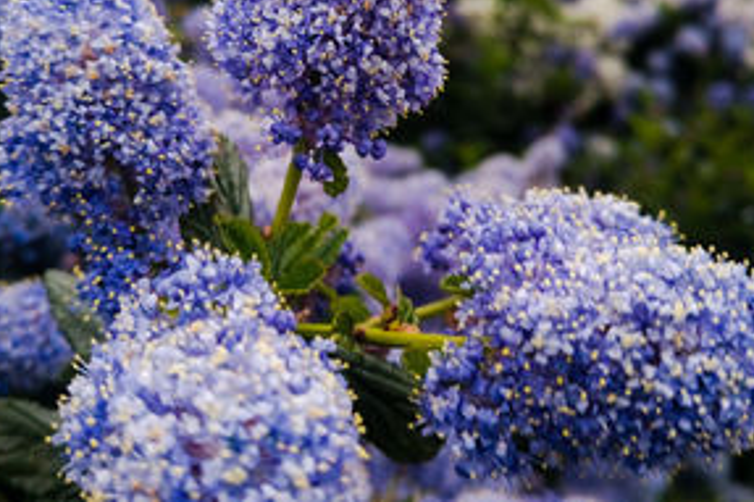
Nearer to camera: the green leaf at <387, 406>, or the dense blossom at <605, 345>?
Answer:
dense blossom
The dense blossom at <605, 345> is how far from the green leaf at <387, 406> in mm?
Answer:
43
